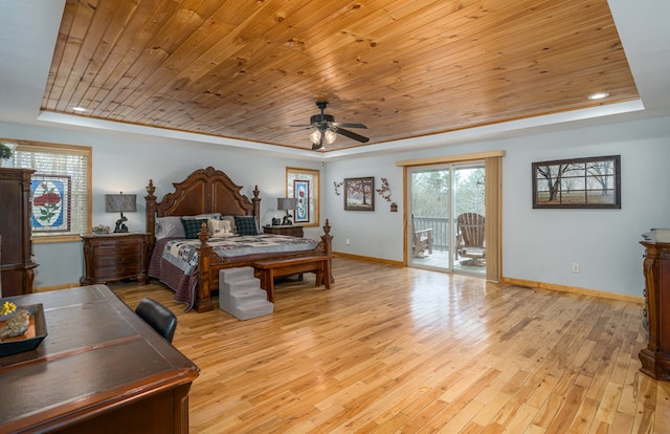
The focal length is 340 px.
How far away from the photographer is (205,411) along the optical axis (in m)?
2.12

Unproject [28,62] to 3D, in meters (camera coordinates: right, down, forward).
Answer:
(-2.39, -1.21, 2.64)

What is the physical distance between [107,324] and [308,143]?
18.6 feet

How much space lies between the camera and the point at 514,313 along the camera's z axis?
13.1 ft

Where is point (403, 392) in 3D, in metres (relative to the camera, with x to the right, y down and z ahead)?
(0.48, 1.22, 2.35)

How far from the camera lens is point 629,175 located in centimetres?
446

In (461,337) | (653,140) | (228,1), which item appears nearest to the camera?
(228,1)

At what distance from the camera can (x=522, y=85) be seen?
3.49m

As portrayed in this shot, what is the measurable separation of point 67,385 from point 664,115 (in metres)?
6.10

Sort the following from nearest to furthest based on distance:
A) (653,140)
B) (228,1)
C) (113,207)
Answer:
(228,1) → (653,140) → (113,207)

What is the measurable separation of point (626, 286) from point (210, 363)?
523 centimetres

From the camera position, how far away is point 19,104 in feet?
12.3

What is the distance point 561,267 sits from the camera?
16.7ft

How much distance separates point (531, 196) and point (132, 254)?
634 cm

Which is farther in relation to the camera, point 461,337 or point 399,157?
point 399,157

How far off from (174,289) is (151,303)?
11.2ft

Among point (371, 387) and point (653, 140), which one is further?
point (653, 140)

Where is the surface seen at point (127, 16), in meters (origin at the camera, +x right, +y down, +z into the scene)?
(-1.36, -1.31, 2.22)

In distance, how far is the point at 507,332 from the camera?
343 centimetres

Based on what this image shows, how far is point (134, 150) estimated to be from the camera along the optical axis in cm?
571

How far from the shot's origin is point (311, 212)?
331 inches

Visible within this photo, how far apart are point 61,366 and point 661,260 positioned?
3.65 metres

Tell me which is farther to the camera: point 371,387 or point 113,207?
point 113,207
